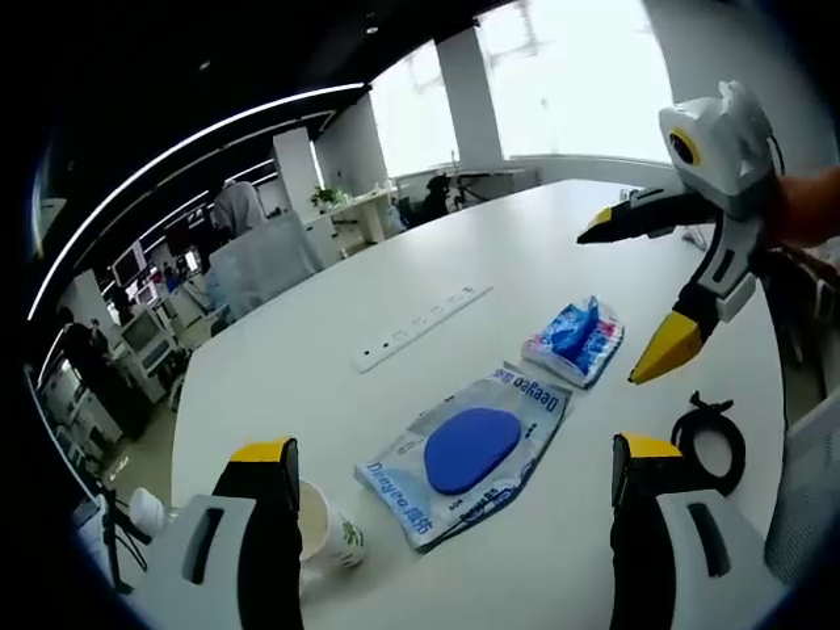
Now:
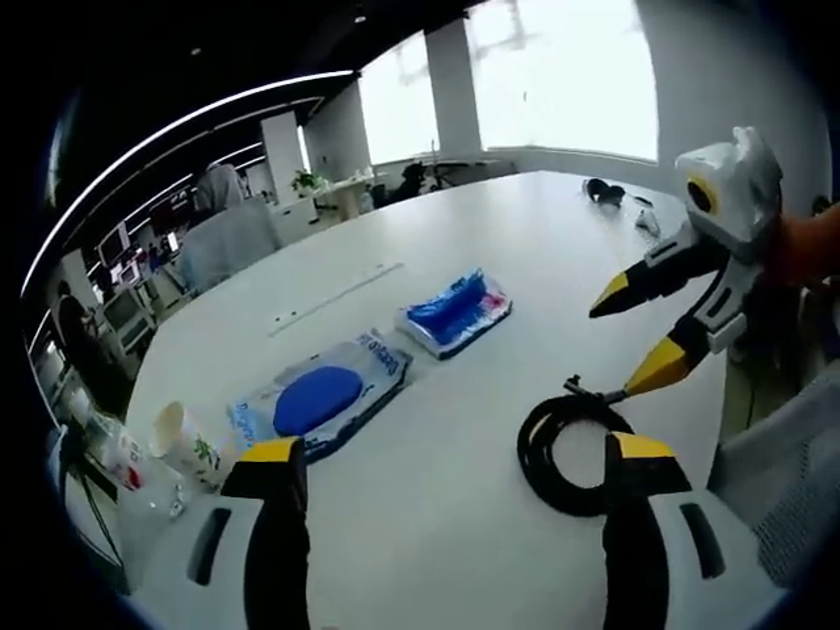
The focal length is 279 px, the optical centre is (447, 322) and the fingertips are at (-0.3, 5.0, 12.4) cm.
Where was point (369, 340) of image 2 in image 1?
[511, 377]
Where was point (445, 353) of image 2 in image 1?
[588, 384]
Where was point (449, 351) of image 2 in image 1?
[590, 381]
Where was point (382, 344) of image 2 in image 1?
[530, 380]
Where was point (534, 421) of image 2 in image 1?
[678, 437]
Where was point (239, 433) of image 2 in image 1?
[387, 501]
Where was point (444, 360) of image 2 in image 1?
[587, 390]
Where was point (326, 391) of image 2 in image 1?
[484, 437]
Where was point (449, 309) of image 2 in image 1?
[581, 339]
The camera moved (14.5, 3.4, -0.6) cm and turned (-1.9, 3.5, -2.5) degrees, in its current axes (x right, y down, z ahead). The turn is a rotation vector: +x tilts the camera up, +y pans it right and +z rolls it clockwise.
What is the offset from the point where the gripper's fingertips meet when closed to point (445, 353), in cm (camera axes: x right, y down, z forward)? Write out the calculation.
Match in image 1: (588, 384)
Lens distortion: too large to triangulate
Estimated depth ≈ 30.7 cm
Right of the camera = (x - centre x) * depth / focal length = (445 - 447) * 30.7 / 279 = -0.2 cm
Down from the camera = (y - centre y) * depth / focal length = (353 - 322) * 30.7 / 279 = 3.4 cm
From the fingertips = (right, down, depth) - fingertips = (-0.2, 3.4, 30.7) - (-0.3, 5.0, 12.4) = (0.1, -1.6, 18.3) cm
If I closed now, would that point be between the fingertips? no
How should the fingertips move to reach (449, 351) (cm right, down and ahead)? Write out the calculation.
Match in image 1: (590, 381)
Lens distortion: too large to triangulate
Estimated depth ≈ 30.8 cm
Right of the camera = (x - centre x) * depth / focal length = (449 - 447) * 30.8 / 279 = 0.2 cm
Down from the camera = (y - centre y) * depth / focal length = (351 - 322) * 30.8 / 279 = 3.2 cm
From the fingertips = (right, down, depth) - fingertips = (0.2, 3.2, 30.8) - (-0.3, 5.0, 12.4) = (0.5, -1.8, 18.4) cm
If I closed now, would that point be between the fingertips? no
